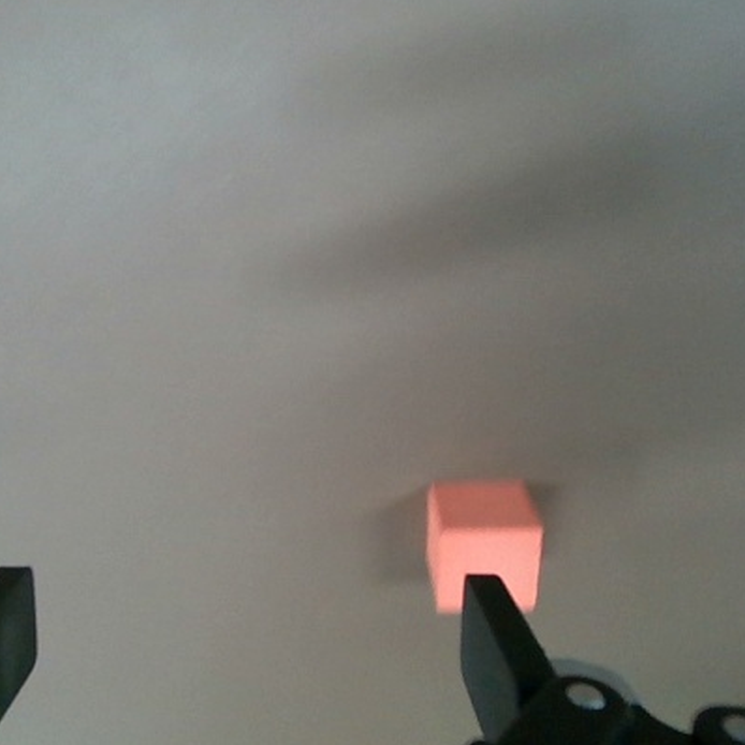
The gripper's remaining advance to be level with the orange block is 11.2 inches.
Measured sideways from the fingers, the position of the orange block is 5.0 inches to the right.
